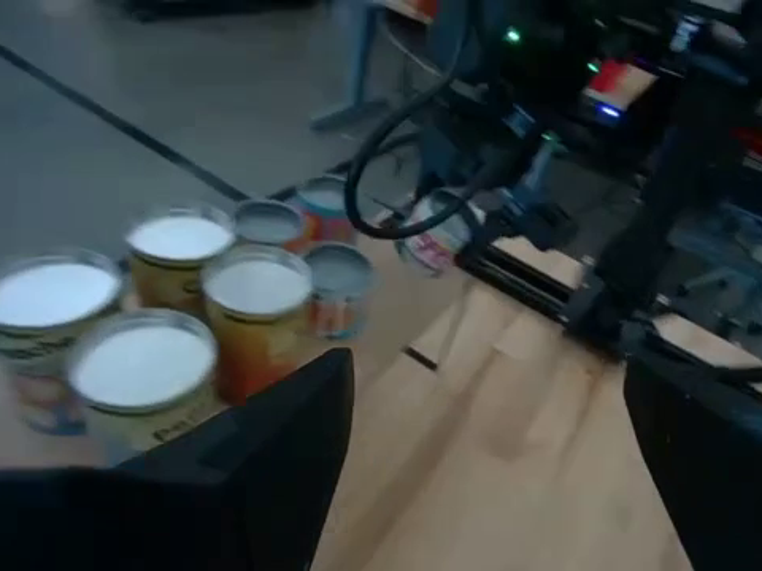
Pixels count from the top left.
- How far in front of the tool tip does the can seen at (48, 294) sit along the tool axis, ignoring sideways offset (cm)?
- 16.7 cm.
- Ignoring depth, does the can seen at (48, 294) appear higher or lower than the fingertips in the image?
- Higher.
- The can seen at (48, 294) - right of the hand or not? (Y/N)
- N
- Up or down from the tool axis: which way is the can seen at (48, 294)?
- Down.
